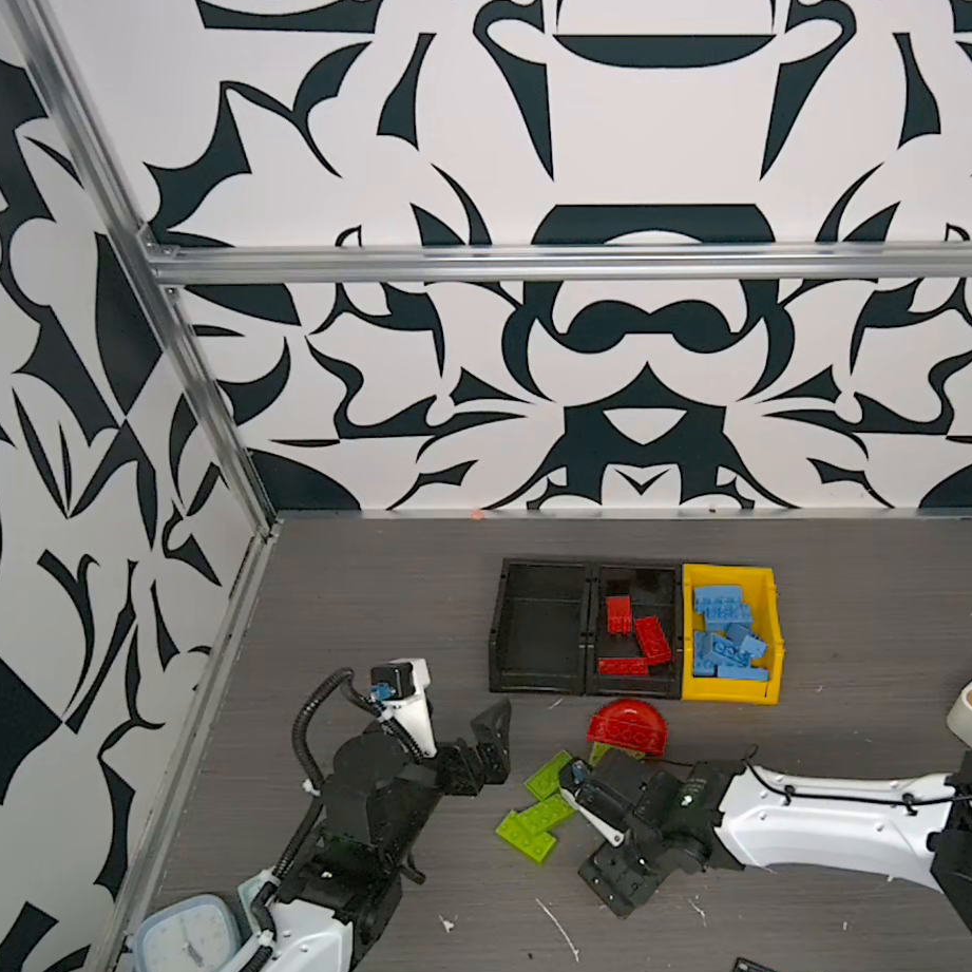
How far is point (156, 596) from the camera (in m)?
1.007
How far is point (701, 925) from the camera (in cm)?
85.6
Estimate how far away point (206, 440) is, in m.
1.133
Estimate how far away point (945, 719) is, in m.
1.010
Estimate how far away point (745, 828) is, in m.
0.596
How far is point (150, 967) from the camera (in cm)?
79.2
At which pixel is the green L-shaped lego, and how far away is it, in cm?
(532, 830), 89.2 cm
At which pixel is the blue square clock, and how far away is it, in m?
(176, 942), 0.809 m
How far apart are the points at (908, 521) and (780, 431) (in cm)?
26.5
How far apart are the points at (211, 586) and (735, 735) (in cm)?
77.6
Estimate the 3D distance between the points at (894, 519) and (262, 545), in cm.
100.5
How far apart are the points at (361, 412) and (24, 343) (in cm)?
41.8
